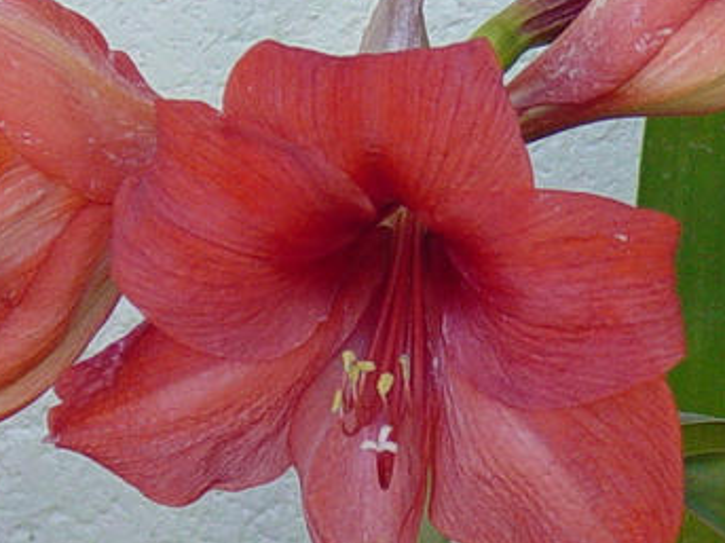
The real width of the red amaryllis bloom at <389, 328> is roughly 142 mm.
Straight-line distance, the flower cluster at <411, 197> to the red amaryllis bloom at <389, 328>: 39 mm.
